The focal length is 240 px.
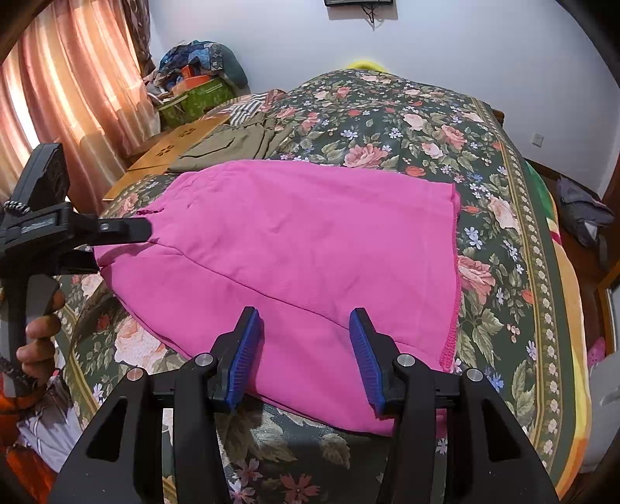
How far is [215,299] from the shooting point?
0.416 ft

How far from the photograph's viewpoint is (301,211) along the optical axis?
0.587ft

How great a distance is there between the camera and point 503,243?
19.9 cm

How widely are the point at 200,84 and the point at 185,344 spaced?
1808 mm

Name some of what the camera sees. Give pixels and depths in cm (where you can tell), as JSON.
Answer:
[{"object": "wooden board", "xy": [174, 147], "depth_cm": 72.1}, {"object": "curtain", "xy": [78, 97]}, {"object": "bag", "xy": [585, 217]}]

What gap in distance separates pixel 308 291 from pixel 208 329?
0.058 meters

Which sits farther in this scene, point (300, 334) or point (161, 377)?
point (300, 334)

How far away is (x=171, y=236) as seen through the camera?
6.52 inches

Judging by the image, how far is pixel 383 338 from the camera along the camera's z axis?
8.8cm

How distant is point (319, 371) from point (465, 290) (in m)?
0.126

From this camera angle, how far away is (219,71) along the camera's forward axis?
50.15 inches

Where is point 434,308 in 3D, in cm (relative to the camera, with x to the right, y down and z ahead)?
(7.7, 3.0, 12.2)

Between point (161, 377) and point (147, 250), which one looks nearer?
point (161, 377)

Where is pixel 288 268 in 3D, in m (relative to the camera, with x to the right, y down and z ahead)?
(-0.008, 0.007, 0.141)

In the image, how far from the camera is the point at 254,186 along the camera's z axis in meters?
0.205

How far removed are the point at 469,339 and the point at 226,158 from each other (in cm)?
40.5

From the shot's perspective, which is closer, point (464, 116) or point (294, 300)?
point (294, 300)

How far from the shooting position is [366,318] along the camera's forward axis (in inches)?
4.02
